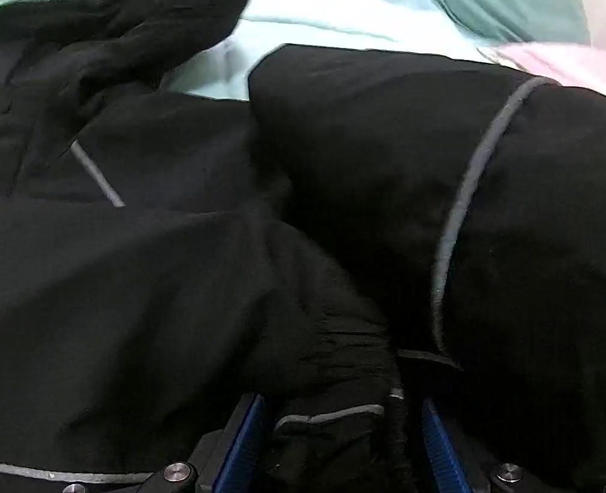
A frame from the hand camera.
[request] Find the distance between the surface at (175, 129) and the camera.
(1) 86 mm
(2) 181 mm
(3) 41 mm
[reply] (2) 181 mm
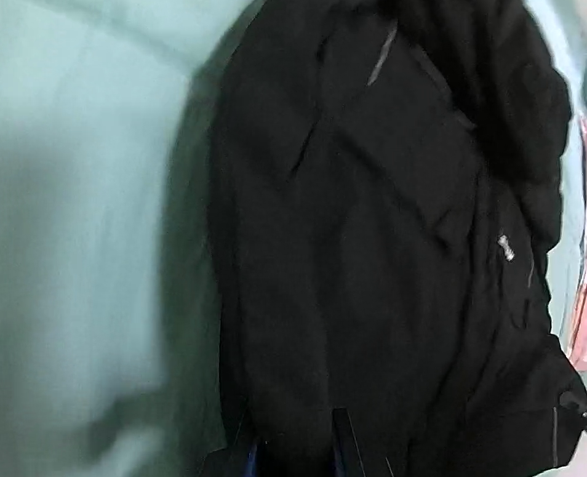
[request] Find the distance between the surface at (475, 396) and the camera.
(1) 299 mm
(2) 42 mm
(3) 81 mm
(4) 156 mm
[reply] (1) 299 mm
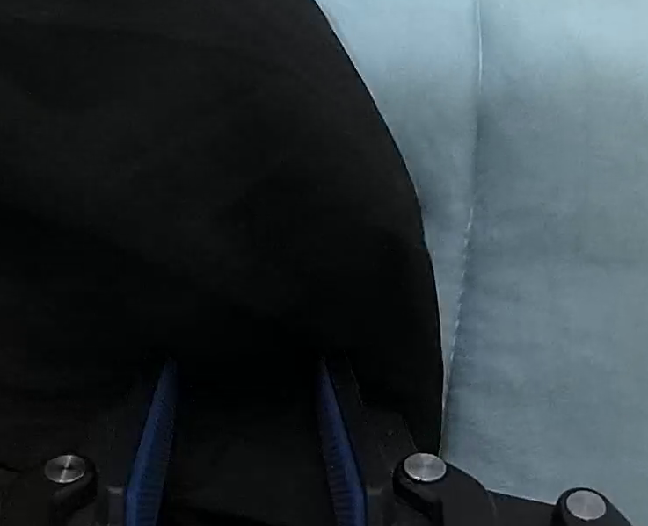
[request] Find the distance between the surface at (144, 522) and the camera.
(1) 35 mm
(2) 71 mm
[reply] (2) 71 mm
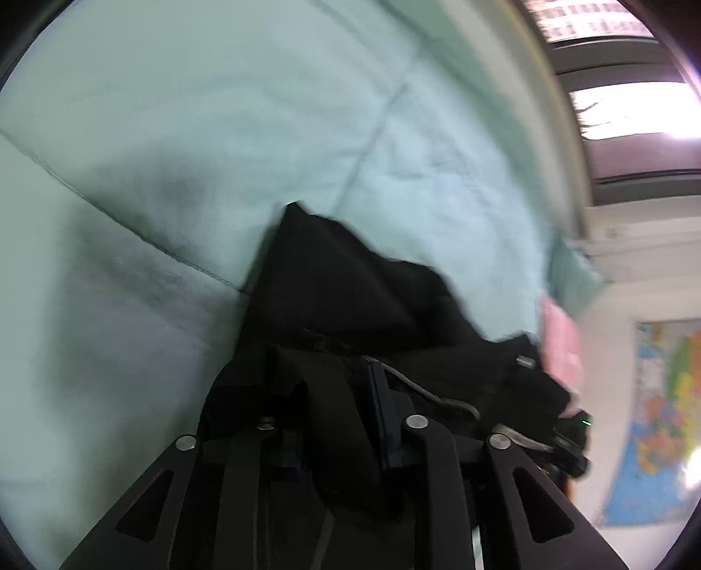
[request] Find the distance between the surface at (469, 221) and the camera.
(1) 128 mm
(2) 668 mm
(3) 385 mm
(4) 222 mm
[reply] (3) 385 mm
